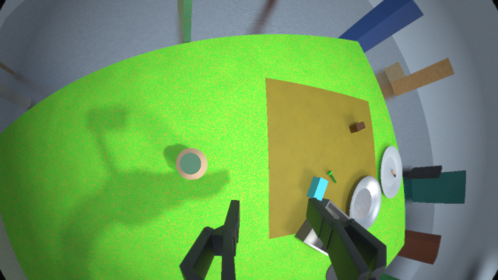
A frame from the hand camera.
Of the bottle at pixel [191, 163] and the block at pixel [317, 188], is the latter farther from the camera? True or false? Answer: true
I need the actual distance from the plate at pixel [366, 202] to the block at pixel [317, 188], not the on-screen one. Answer: approx. 10.3 inches
is the surface at [94, 83] more distant from the lens than the plate at pixel [366, 202]
True or false? Answer: false
